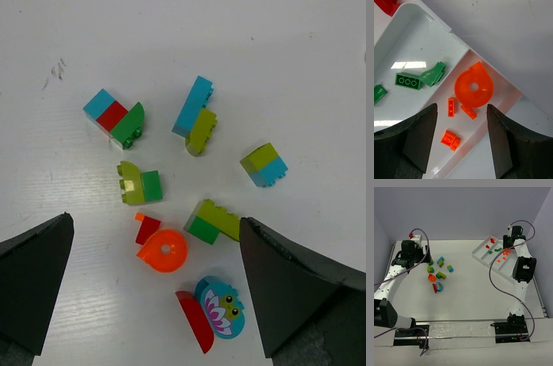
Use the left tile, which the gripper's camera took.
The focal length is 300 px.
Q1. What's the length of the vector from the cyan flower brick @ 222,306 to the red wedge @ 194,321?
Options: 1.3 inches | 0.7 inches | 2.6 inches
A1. 1.3 inches

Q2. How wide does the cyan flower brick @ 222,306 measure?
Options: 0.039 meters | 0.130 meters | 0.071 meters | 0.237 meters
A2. 0.039 meters

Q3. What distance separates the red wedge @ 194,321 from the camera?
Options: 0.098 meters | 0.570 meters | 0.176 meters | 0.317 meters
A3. 0.317 meters

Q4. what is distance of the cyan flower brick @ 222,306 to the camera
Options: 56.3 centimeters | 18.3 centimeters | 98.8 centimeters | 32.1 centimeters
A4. 32.1 centimeters

